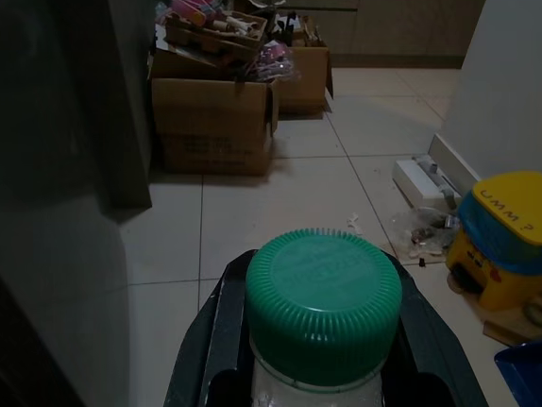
Input: I'd like to know the distance between the green ribbed cap @ (x=323, y=301) and the point at (x=122, y=152). Answer in millimetres.
Output: roughly 1057 millimeters
Input: Which of the point at (x=118, y=59) and the green ribbed cap @ (x=323, y=301) is at the front, depth-wise?
Output: the green ribbed cap @ (x=323, y=301)
Input: Compare the point at (x=441, y=157) with the point at (x=193, y=291): which one is closer to the camera?
Output: the point at (x=193, y=291)
Input: how far away is the point at (x=210, y=322) from the camera in this shot
Answer in millimetres.
Output: roughly 72 millimeters
Input: How far is the point at (x=210, y=322) to the point at (x=196, y=249)? Answer in millimetres.
Output: roughly 1003 millimeters
Input: I'd like to know which is nearer the camera: the point at (x=261, y=152) or the point at (x=196, y=249).
Output: the point at (x=196, y=249)
Input: Give the depth of the point at (x=122, y=152) relative to the camera. Answer in millimetres.
Output: roughly 1027 millimeters
